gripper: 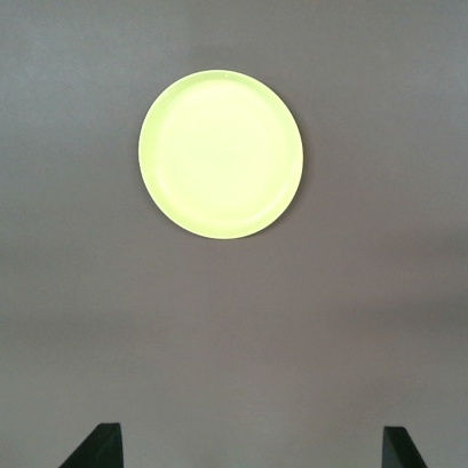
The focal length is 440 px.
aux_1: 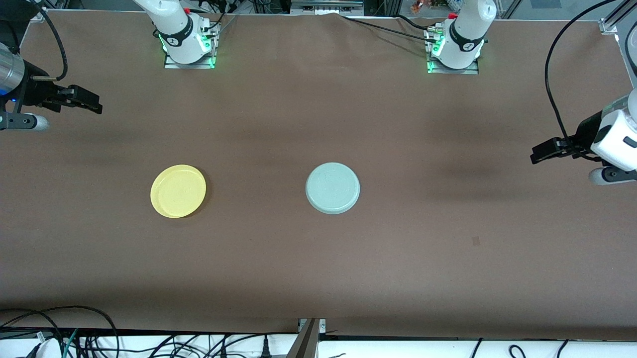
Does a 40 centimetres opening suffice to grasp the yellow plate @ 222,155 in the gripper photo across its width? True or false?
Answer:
true
